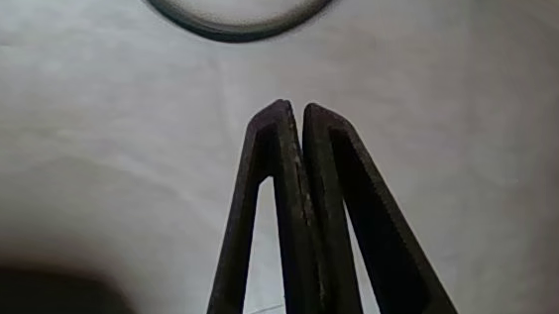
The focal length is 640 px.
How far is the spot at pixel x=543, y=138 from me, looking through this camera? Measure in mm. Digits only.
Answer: 867
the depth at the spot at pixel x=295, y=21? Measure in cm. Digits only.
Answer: 67.2
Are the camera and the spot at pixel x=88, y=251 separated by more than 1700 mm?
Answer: Nope.
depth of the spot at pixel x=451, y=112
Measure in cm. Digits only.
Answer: 80.3
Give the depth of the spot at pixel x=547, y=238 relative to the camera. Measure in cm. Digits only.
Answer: 97.4
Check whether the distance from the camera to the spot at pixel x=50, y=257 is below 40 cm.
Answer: Nope.
